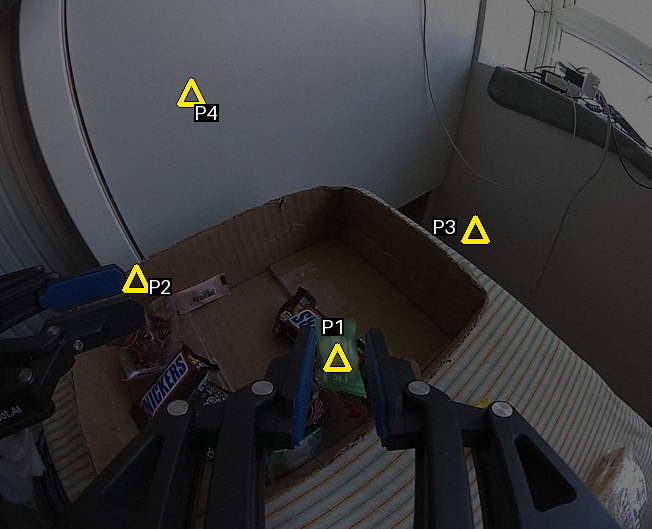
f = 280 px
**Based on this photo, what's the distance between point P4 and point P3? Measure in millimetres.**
About 619mm, straight-line.

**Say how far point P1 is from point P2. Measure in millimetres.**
Approximately 163mm.

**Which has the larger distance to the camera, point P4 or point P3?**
Point P3 is further.

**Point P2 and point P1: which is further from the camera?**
My answer is point P2.

